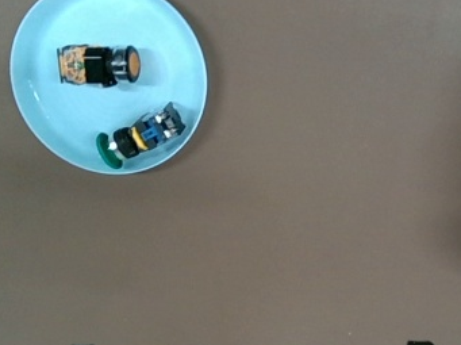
When adding a border on one side to centre the orange switch, which side gets the border, left or right?
left
Would tapping the plate at column 107, row 15 from the right move it closer to the middle of the image?
no
